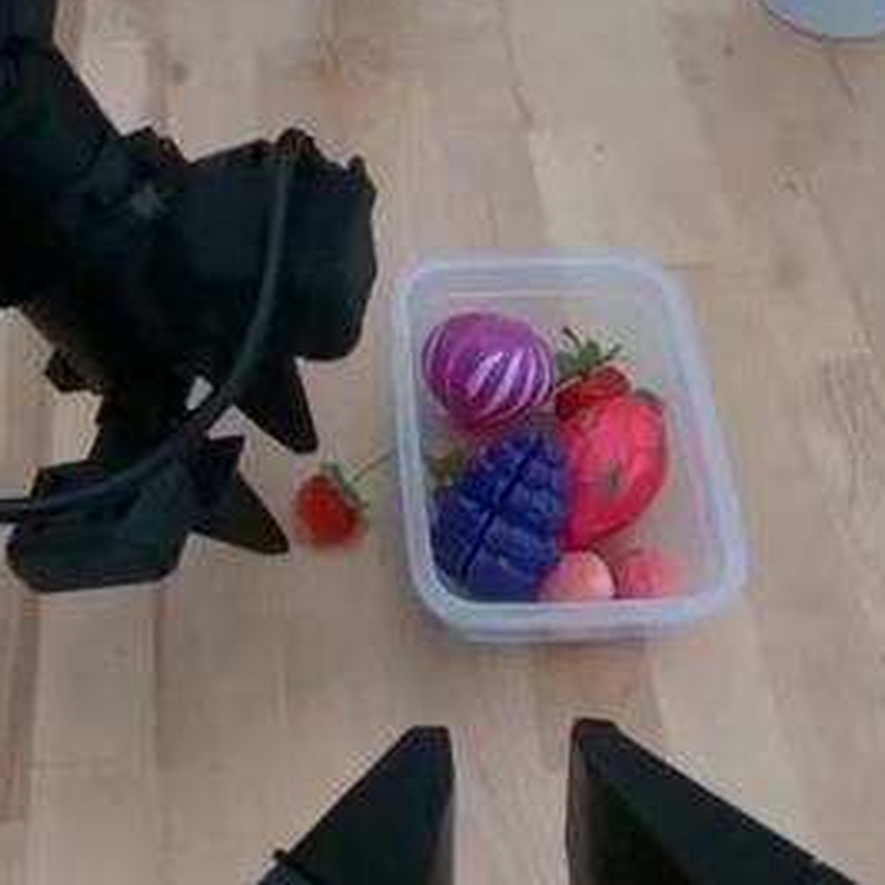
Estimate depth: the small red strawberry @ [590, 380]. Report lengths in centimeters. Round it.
Maybe 45 centimeters.
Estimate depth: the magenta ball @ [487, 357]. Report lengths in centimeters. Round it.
Maybe 43 centimeters.
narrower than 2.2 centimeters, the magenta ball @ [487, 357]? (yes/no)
No.
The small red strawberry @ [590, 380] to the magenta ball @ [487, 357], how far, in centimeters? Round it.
roughly 5 centimeters
